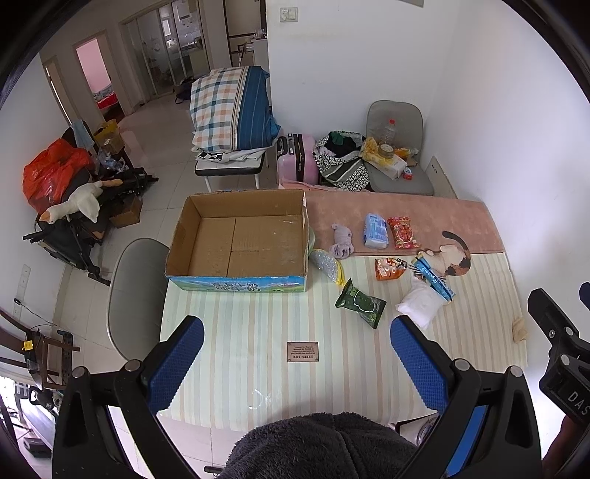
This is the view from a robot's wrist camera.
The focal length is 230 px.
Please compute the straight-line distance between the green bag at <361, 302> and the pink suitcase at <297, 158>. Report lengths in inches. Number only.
34.2

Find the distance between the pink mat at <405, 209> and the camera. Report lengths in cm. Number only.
65.6

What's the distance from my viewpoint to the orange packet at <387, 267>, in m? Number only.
0.527

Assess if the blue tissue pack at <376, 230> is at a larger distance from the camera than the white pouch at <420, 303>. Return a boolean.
True

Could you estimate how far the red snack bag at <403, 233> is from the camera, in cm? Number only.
58.2

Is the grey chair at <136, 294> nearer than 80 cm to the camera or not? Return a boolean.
True

